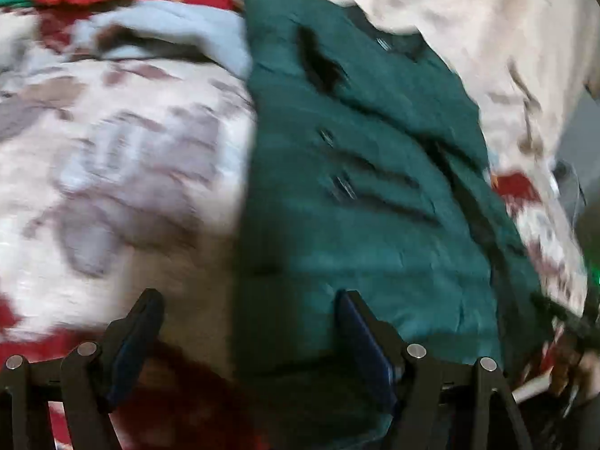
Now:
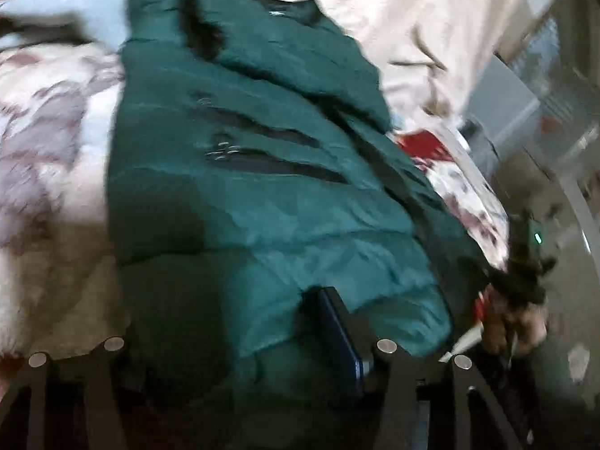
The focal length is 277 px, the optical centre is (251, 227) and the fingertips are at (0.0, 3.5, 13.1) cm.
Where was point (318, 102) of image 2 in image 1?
[423, 142]
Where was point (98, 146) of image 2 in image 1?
[234, 170]
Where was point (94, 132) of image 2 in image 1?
[230, 157]
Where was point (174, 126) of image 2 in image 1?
[306, 162]
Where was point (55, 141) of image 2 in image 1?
[198, 161]
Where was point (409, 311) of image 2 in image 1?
[468, 348]
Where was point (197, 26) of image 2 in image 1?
[314, 59]
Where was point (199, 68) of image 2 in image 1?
[321, 105]
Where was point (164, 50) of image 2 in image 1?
[288, 83]
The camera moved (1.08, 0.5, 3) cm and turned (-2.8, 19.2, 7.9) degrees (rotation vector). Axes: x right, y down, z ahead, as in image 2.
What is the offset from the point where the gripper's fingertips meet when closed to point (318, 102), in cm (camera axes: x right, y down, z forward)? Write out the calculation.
Match in image 1: (423, 142)
Lens distortion: too large to triangulate
Estimated depth ≈ 28.1 cm
Right of the camera ≈ 7.6 cm
Down from the camera ≈ -13.9 cm
Offset = (right, down, depth) − fingertips = (7.6, -13.9, 28.1) − (0.0, 3.5, 13.1) = (7.6, -17.4, 15.0) cm
Between the fingers? no
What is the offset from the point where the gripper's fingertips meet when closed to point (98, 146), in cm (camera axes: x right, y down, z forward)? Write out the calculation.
Match in image 1: (234, 170)
Lens distortion: too large to triangulate
Estimated depth ≈ 13.7 cm
Right of the camera ≈ -8.7 cm
Down from the camera ≈ -4.7 cm
Offset = (right, down, depth) − fingertips = (-8.7, -4.7, 13.7) − (0.0, 3.5, 13.1) = (-8.7, -8.2, 0.6) cm
Between the fingers? no
